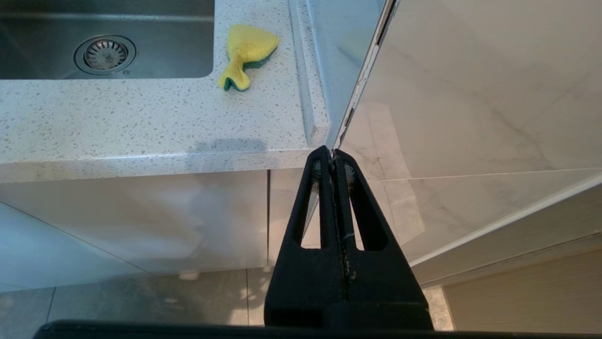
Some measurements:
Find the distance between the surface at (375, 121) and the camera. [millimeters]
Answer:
234 millimeters
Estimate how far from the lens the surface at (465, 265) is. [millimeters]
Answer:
773 millimeters
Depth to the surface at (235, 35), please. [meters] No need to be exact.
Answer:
0.34 meters
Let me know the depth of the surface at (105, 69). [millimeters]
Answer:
637 millimeters
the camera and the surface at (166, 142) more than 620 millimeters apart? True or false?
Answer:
false
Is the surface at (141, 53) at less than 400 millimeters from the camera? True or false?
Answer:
false
